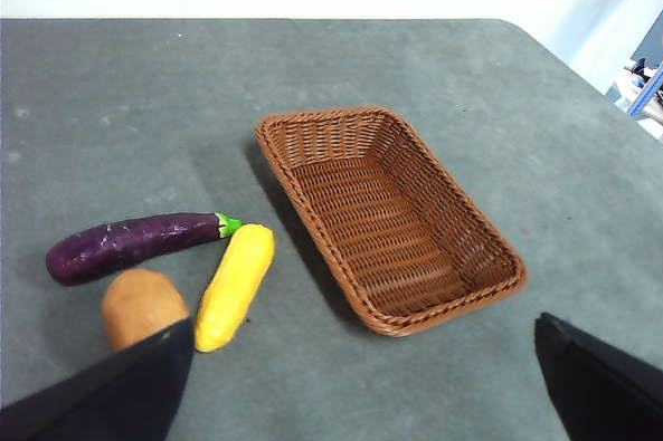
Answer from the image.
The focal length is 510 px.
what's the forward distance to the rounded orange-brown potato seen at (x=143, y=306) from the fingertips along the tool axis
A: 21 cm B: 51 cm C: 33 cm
A: 21 cm
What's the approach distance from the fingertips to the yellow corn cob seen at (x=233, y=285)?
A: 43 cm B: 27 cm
B: 27 cm
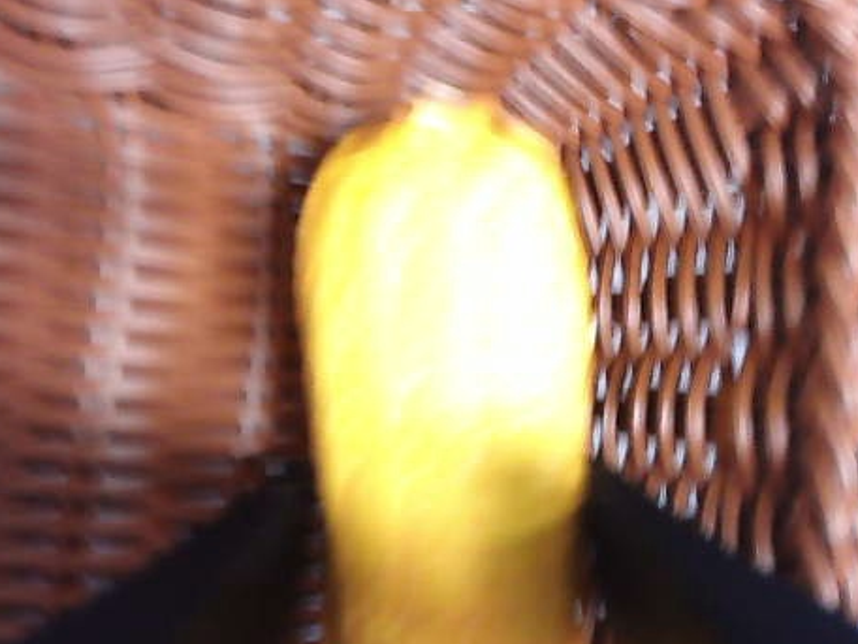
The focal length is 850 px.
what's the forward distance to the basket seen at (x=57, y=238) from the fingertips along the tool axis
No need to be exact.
2 cm.
